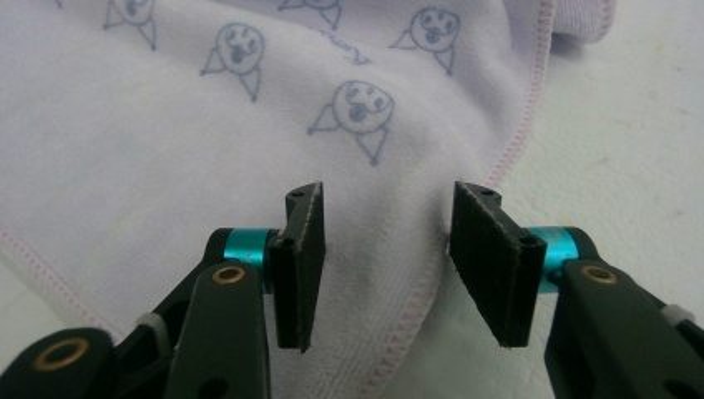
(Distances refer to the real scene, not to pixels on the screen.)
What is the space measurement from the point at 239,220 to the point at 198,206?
0.51 inches

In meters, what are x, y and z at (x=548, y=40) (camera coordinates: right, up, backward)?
(0.070, 0.056, -0.126)

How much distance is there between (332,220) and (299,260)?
0.104ft

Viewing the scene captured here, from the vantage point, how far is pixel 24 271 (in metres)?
0.107

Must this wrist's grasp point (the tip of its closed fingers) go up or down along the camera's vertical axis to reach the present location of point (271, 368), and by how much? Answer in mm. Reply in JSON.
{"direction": "down", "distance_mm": 37}

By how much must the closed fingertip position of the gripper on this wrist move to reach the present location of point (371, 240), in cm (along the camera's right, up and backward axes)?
(-0.4, -0.4, 1.7)

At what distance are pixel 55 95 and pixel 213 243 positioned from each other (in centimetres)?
11.8

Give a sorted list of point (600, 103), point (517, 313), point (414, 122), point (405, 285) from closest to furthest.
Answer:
point (517, 313) → point (405, 285) → point (414, 122) → point (600, 103)

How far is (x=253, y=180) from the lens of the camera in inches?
4.21

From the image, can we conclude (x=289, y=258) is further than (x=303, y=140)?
No

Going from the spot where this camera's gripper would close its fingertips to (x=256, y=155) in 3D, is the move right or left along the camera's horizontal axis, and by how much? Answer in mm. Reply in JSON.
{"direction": "left", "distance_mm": 39}

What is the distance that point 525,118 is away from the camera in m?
0.131

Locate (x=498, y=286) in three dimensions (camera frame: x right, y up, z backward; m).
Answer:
(0.029, -0.017, -0.070)

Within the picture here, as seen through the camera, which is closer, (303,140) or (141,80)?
(303,140)

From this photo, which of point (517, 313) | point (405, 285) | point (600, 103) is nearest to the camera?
point (517, 313)

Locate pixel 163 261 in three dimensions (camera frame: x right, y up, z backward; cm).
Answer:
(-5.0, -1.7, -9.6)

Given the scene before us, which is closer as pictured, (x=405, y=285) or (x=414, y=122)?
(x=405, y=285)

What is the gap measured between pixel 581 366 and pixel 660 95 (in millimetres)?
133

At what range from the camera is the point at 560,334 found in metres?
0.066

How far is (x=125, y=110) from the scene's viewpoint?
137mm

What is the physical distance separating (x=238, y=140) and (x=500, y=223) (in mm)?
85

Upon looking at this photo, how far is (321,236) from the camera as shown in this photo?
91 millimetres

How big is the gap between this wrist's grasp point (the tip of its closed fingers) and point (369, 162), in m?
0.019

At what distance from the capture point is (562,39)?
0.155 metres

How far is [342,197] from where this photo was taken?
10.2cm

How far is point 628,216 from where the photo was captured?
4.55 inches

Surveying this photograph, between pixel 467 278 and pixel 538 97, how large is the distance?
8.5cm
